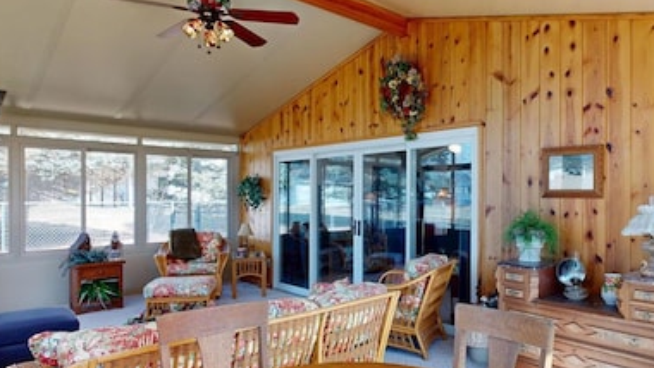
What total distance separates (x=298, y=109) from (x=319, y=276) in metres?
2.41

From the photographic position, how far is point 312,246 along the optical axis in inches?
259

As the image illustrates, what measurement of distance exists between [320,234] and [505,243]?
9.78ft

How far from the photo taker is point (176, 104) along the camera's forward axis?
6.72 metres

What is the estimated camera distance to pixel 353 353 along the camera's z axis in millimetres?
2881

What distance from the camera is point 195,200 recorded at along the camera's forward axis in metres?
7.84

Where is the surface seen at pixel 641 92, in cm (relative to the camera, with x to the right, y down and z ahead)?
(234, -69, 324)

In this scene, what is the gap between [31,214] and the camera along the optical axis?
655 centimetres

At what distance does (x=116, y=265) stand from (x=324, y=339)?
181 inches

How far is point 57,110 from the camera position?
21.4ft

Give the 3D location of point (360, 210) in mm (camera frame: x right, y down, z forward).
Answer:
(450, 339, 5873)

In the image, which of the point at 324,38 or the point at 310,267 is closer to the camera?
the point at 324,38

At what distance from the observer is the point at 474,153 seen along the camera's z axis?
4.43 meters

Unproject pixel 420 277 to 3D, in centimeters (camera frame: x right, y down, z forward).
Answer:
(82, 80, 392)

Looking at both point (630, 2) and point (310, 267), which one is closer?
point (630, 2)

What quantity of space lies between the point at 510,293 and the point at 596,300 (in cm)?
62

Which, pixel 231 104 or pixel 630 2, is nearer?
pixel 630 2

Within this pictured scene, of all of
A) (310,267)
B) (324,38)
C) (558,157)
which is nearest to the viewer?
(558,157)

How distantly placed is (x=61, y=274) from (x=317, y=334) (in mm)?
5190

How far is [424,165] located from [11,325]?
3820mm

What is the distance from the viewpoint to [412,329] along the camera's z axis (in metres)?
3.99

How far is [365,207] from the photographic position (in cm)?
581

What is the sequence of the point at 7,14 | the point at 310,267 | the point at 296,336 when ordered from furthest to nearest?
the point at 310,267, the point at 7,14, the point at 296,336
